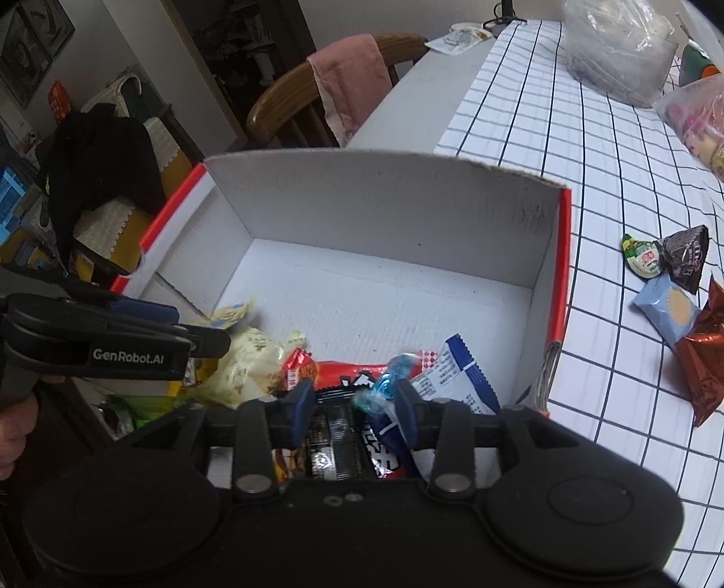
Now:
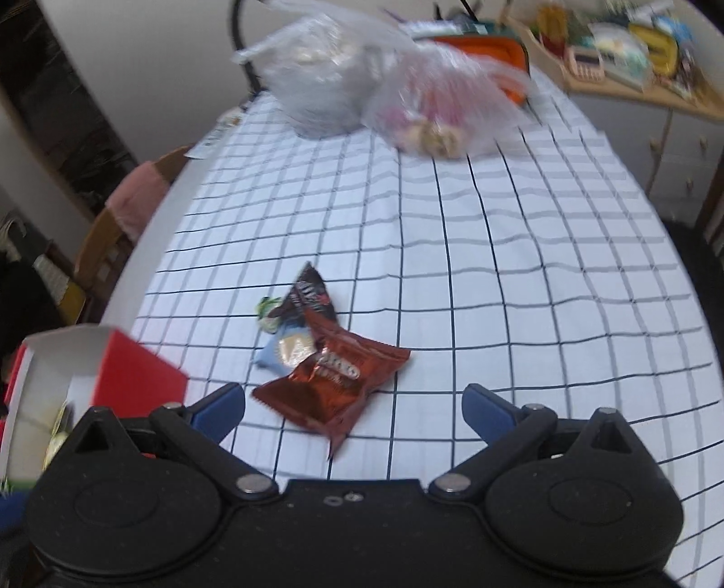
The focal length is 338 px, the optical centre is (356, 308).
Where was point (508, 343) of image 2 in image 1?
out of view
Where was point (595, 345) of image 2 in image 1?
out of view
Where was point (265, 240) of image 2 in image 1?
[594, 170]
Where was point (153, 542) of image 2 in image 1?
on the gripper
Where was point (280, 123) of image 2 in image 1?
[546, 58]
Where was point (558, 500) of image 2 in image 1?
on the gripper
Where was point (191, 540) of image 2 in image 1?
on the gripper
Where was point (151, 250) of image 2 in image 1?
[411, 120]
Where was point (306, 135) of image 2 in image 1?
[591, 85]
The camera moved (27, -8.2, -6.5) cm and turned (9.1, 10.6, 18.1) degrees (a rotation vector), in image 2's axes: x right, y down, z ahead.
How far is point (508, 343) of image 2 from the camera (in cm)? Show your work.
Same point in image 1: out of view, so can't triangulate
Estimated depth ≈ 25.8 cm
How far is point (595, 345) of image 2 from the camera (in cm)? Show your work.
Same point in image 1: out of view, so can't triangulate
Estimated depth ≈ 23.1 cm
